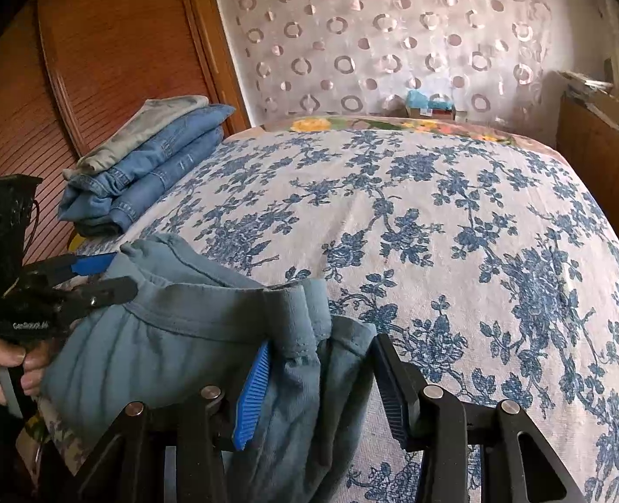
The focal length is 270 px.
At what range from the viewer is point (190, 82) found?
93.7 centimetres

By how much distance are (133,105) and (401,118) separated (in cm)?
115.6

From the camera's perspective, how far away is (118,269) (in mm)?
180

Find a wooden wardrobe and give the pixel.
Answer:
[84,64]

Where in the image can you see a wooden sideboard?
[618,174]

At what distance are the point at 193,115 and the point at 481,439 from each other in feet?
1.603

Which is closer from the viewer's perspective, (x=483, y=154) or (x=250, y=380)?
(x=250, y=380)

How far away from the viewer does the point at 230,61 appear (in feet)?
5.542

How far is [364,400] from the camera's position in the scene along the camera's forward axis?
108 millimetres

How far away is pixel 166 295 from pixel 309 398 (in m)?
0.119

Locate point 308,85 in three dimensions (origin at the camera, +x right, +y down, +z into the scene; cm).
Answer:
(-1.7, -121.7, 177.5)

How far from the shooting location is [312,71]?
1.689 m

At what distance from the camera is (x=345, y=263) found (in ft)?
0.609

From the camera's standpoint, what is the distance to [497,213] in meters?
0.194

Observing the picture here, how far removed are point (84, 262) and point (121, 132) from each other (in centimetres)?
27.1

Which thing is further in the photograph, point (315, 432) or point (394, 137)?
point (394, 137)

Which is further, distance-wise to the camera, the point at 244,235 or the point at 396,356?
the point at 244,235

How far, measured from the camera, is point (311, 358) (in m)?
0.115

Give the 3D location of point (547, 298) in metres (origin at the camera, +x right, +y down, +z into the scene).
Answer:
(0.152, 0.025, 0.127)
